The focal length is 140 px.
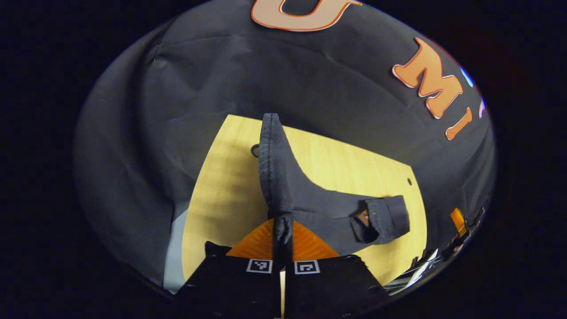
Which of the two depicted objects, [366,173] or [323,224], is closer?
[323,224]

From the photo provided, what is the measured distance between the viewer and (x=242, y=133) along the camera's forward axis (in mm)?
461

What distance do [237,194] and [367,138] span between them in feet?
2.015

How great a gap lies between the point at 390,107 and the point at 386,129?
5.02 inches

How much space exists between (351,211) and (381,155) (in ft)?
1.560

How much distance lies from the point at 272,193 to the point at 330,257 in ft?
0.260

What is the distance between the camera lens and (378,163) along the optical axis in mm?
597

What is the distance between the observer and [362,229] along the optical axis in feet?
1.052

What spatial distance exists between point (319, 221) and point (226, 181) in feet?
0.883

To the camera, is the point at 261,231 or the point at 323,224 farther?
the point at 323,224

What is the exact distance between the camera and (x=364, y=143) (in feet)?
2.005

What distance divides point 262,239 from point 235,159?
33.7 cm

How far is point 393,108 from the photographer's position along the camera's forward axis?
403 mm

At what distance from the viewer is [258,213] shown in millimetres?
318

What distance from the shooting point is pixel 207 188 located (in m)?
0.317

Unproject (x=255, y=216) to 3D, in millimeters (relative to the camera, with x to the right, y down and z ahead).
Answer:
(-66, 146, 311)

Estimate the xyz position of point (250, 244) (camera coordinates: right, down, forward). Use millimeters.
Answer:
(-23, 64, 81)

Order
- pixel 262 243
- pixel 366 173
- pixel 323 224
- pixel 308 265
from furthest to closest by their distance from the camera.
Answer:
pixel 366 173, pixel 323 224, pixel 262 243, pixel 308 265

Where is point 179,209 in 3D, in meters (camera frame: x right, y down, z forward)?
(-0.694, 0.354, 0.710)

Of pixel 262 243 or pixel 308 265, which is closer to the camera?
pixel 308 265

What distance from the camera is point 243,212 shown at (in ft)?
1.021

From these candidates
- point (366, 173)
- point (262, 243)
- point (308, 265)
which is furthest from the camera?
point (366, 173)

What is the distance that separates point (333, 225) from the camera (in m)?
0.326
